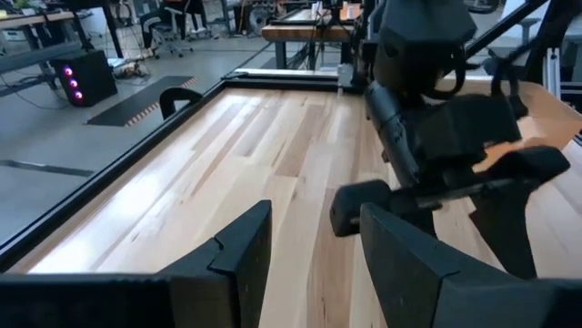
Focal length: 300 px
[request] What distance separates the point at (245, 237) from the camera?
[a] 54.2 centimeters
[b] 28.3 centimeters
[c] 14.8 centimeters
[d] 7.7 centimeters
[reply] [d]
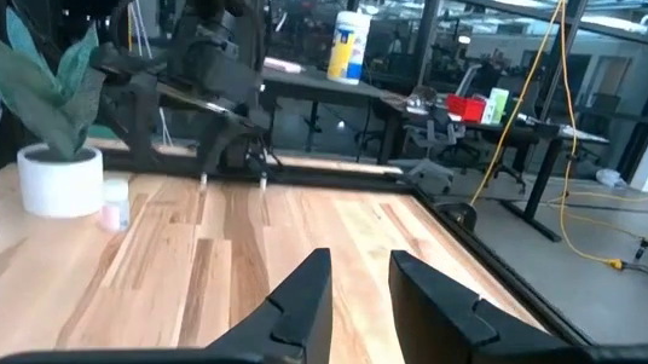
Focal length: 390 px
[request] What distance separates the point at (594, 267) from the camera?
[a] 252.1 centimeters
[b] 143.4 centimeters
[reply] [a]
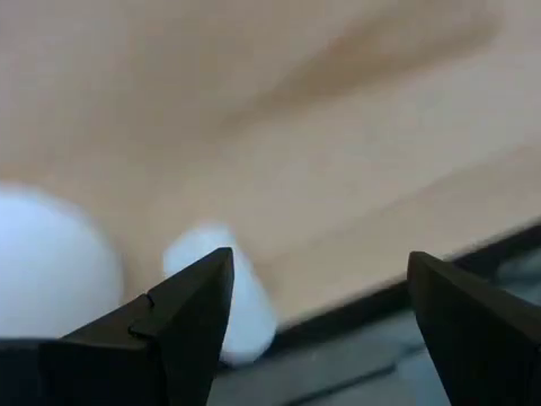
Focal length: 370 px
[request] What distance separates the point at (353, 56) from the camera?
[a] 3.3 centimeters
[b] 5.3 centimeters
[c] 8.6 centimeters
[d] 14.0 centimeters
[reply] [d]
